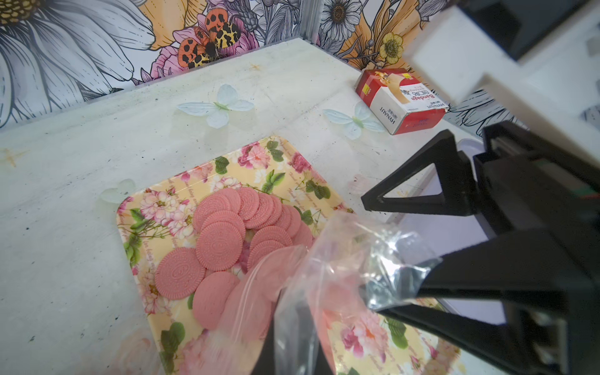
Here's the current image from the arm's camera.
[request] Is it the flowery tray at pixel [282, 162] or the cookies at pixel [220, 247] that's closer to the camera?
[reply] the cookies
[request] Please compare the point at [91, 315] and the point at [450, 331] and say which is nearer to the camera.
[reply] the point at [450, 331]
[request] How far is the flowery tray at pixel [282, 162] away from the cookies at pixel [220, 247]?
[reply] 13.8 cm
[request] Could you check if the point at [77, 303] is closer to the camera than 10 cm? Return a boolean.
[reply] false
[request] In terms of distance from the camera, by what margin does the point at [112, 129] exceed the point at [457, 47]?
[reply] 21.2 cm
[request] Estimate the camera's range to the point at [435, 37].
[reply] 8.2 cm
